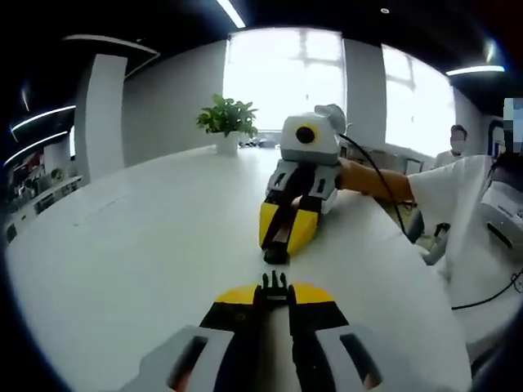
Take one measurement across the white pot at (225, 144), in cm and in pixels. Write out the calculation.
Actual size ≈ 12.2 cm
Edges: (216, 143), (238, 143)
Apparent size = 238 - 216 = 22 px
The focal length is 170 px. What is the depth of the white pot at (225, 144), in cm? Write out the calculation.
Distance from the camera = focal length * actual size / apparent size = 170 * 12.2 / 22 = 94.3 cm
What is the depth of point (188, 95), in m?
1.993
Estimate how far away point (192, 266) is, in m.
0.155
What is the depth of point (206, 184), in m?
0.406
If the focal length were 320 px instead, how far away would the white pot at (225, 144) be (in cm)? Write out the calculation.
Distance from the camera = focal length * actual size / apparent size = 320 * 12.2 / 22 = 177.5 cm
